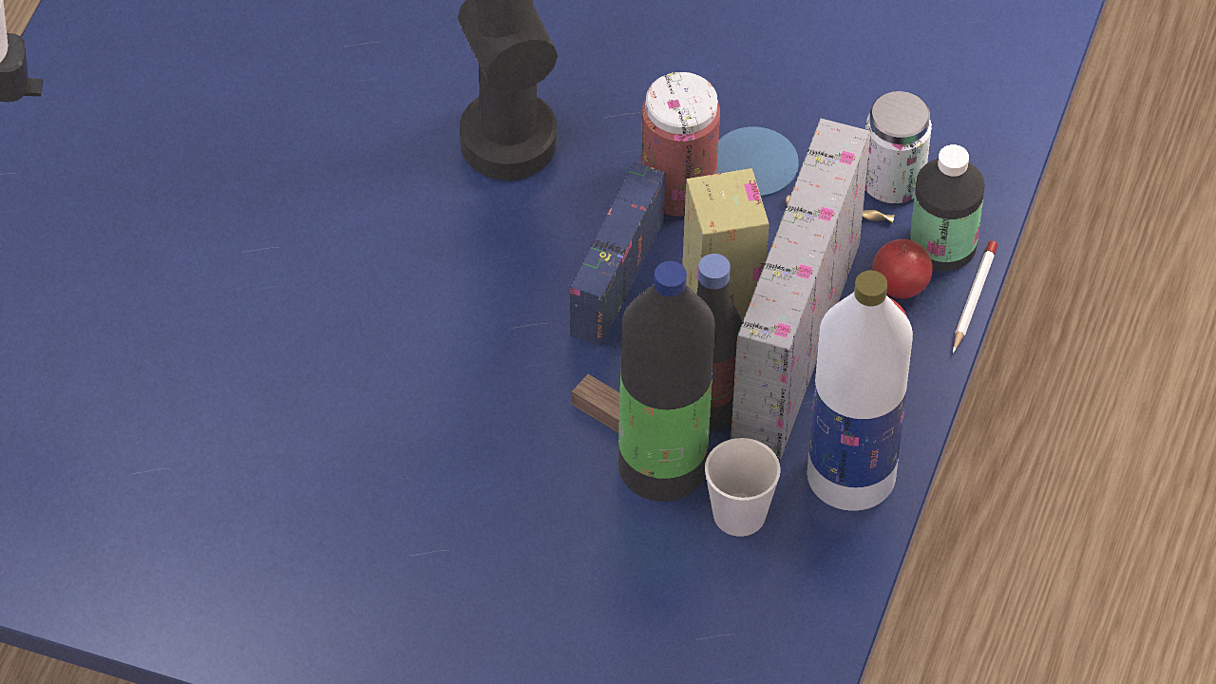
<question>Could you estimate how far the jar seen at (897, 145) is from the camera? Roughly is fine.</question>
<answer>4.4 m</answer>
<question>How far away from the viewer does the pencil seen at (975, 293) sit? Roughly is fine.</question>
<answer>4.3 m</answer>
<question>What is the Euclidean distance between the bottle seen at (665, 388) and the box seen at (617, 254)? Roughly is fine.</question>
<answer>0.3 m</answer>
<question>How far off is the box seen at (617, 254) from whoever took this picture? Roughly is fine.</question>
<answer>4.3 m</answer>
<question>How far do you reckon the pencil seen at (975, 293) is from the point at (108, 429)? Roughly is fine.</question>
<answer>0.9 m</answer>
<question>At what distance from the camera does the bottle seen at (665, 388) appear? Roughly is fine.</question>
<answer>4.1 m</answer>
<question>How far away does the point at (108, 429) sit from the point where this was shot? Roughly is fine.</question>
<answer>4.2 m</answer>
